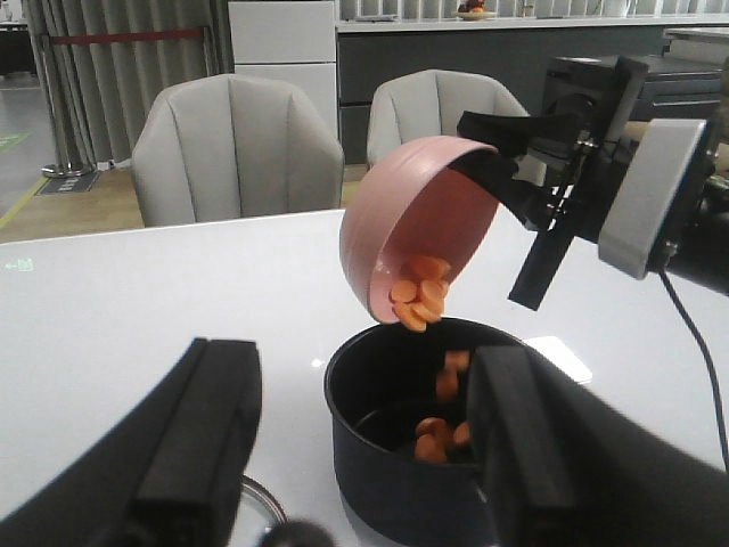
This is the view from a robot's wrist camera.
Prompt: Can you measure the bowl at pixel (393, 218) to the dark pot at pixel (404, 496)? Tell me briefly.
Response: Estimated: 17.8 cm.

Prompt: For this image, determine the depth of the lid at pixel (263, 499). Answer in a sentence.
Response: The camera is 41.3 cm from the lid at pixel (263, 499).

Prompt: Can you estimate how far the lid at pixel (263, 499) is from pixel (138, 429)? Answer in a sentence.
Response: They're about 36.9 cm apart.

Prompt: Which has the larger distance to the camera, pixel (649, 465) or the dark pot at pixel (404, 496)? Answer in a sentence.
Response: My answer is the dark pot at pixel (404, 496).

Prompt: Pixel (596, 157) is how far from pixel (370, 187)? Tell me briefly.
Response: Around 12.5 cm.

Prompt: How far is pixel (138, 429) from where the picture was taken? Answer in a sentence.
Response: It's roughly 8.2 cm from the lens.

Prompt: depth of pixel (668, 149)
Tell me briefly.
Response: Around 27.3 cm.

